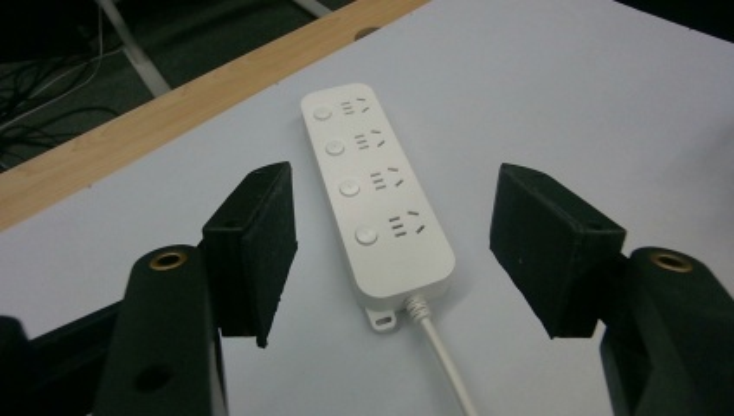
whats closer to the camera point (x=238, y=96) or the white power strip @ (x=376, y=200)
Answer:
the white power strip @ (x=376, y=200)
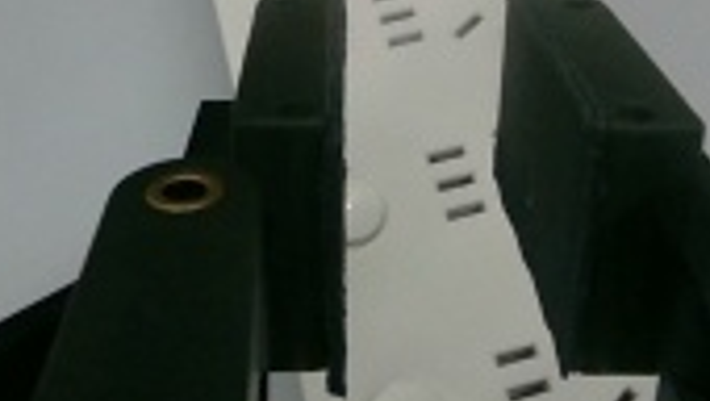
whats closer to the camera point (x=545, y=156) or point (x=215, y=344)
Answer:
point (x=215, y=344)
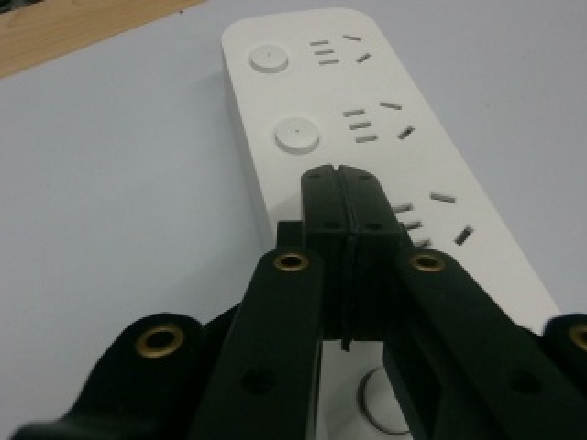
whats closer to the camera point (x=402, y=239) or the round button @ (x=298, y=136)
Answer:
point (x=402, y=239)
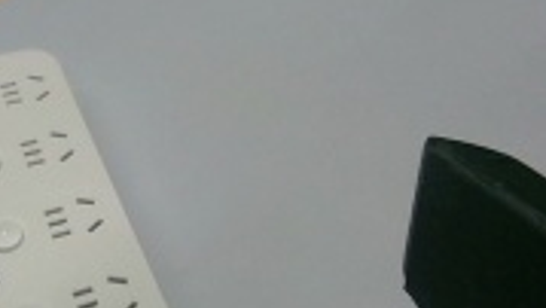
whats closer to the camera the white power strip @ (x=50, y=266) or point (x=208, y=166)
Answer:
the white power strip @ (x=50, y=266)
